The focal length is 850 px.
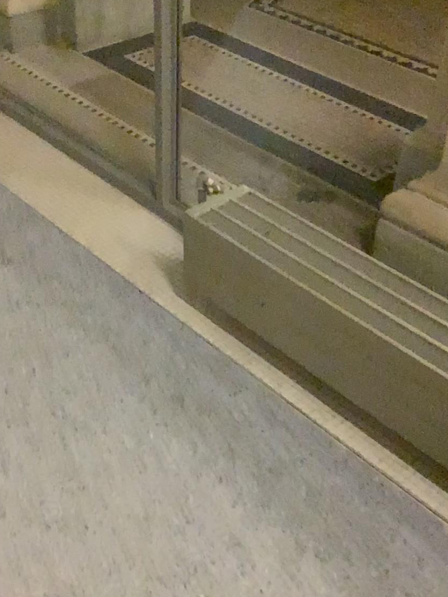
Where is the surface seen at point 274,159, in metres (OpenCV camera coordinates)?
(0.16, -0.45, 2.77)

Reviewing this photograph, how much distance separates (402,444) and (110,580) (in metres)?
0.69

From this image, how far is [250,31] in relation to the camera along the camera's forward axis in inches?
154

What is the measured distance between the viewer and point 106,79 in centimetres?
336

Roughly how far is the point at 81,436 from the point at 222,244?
533mm

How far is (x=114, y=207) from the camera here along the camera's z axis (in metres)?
2.58

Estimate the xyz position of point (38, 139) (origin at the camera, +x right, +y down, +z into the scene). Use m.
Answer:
(-0.64, -0.54, 2.91)

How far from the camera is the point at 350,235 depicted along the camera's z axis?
254 cm

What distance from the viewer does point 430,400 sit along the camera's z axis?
1.61 metres

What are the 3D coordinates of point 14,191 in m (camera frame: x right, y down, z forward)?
(-0.65, -0.33, 2.62)

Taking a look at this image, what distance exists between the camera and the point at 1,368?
6.42 ft

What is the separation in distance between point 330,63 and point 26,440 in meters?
2.38

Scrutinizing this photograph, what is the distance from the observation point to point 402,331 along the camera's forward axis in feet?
5.48

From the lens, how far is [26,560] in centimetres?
155

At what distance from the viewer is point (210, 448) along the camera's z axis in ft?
5.87

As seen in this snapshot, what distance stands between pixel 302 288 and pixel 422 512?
0.51m
